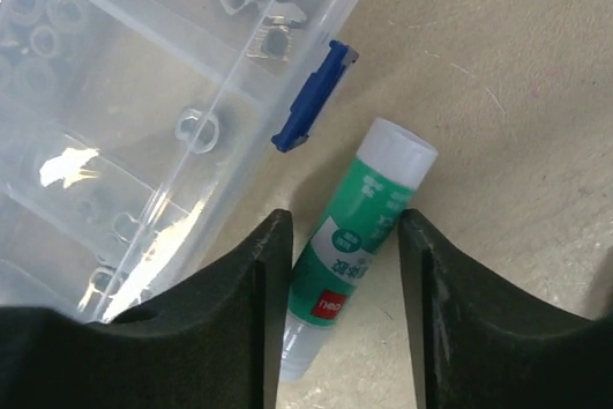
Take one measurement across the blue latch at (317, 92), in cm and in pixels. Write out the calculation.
Physical size ≈ 2.7 cm
Opposite edges: (280, 152), (347, 45)
Apparent size = sqrt((347 - 280)^2 + (152 - 45)^2) = 126 px
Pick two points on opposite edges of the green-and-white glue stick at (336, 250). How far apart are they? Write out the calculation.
Physical size ≈ 1.8 cm
Opposite edges: (311, 236), (367, 268)
Apparent size = sqrt((367 - 311)^2 + (268 - 236)^2) = 64 px
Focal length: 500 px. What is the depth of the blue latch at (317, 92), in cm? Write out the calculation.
Distance from the camera = focal length * physical size / apparent size = 500 * 2.7 / 126 = 10.7 cm
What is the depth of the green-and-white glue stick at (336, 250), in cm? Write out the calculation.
Distance from the camera = focal length * physical size / apparent size = 500 * 1.8 / 64 = 14.1 cm
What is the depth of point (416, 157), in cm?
13.6
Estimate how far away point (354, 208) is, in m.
0.137
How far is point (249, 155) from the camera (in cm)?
15.1
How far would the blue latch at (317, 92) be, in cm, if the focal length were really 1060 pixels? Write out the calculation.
Distance from the camera = focal length * physical size / apparent size = 1060 * 2.7 / 126 = 22.7 cm
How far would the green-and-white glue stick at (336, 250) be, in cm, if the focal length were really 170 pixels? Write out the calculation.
Distance from the camera = focal length * physical size / apparent size = 170 * 1.8 / 64 = 4.8 cm
